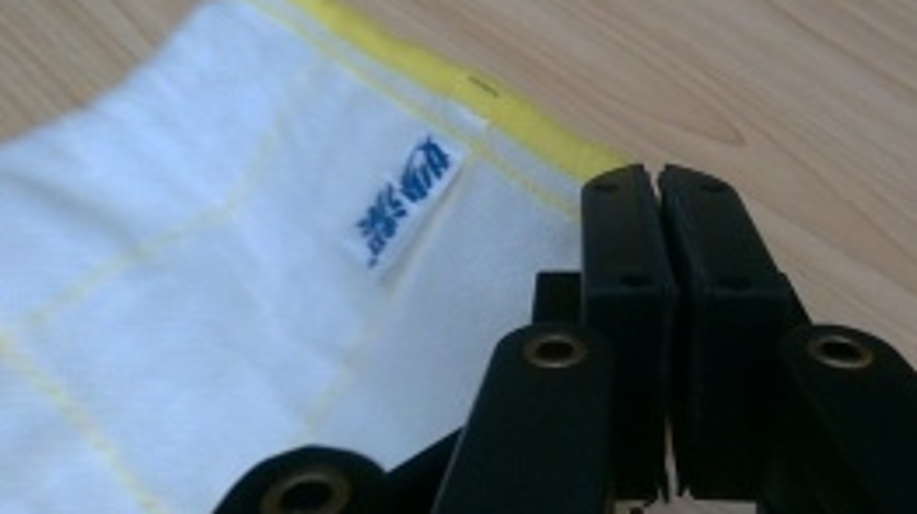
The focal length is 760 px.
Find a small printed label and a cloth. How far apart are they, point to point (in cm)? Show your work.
Small printed label: at (400, 204), depth ≈ 16.4 cm
Cloth: at (208, 284), depth ≈ 15.6 cm
Difference in the image plane ≈ 4.2 cm
Depth difference = 16.4 − 15.6 = 0.8 cm
Distance = √(difference in the image plane² + depth difference²) = √(4.2² + 0.8²) = 4.3 cm
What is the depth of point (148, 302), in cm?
15.2
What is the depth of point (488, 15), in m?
0.21
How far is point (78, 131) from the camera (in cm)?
17.2
